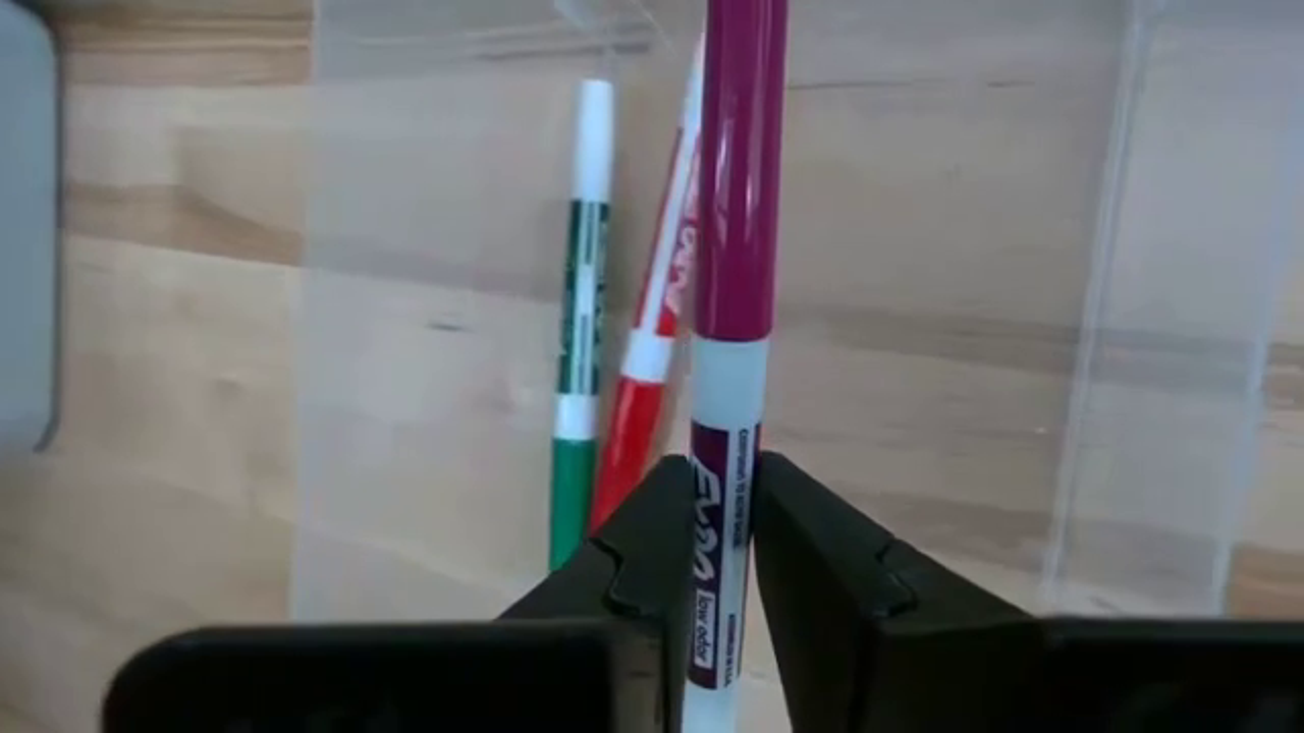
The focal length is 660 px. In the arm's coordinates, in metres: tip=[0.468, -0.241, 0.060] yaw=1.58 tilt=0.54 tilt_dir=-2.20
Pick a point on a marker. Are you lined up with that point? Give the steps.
Marker: pixel (736, 47)
Spot straight below the gripper: (728, 478)
Offset right in the picture ~ 0.009 m
Offset up in the picture ~ 0.061 m
Picture right, in the arm's axes = (cos(yaw), sin(yaw)) = (cos(1.58), sin(1.58)) = (-0.009, 1.000)
Picture up, in the arm's axes = (-sin(yaw), cos(yaw)) = (-1.000, -0.009)
Move = offset right * picture right + offset up * picture up = 0.009 * (-0.009, 1.000) + 0.061 * (-1.000, -0.009) = (-0.061, 0.008) m
New position = tip + move = (0.468, -0.241) + (-0.061, 0.008) = (0.407, -0.233) m
Distance to move = sqrt((-0.061)**2 + 0.008**2) = 0.062 m
Lined up (within 0.02 m)? 0.062 >= 0.02, so no
